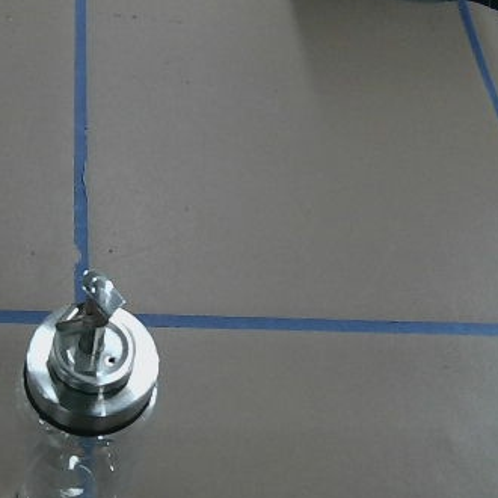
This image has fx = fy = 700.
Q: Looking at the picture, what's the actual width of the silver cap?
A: ~5.2 centimetres
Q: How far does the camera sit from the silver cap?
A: ~26.3 centimetres
